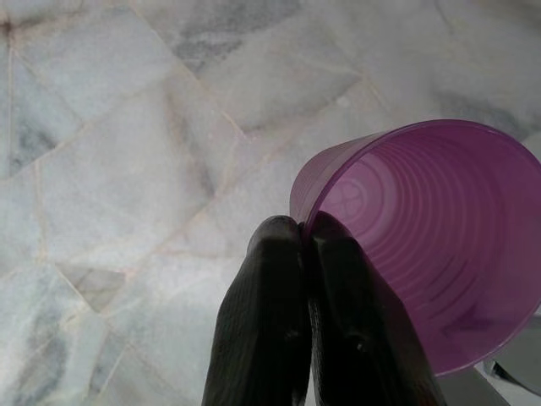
distance camera point (190, 233)
(in centimetres) Just the number.
=> 67.6
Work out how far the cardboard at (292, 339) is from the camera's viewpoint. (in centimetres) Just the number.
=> not visible
what is distance of the marble floor at (128, 168) to the camera
(in centimetres) Just the number.
=> 68.4
Pick the nearer of point (286, 151) and point (458, 162).
=> point (458, 162)
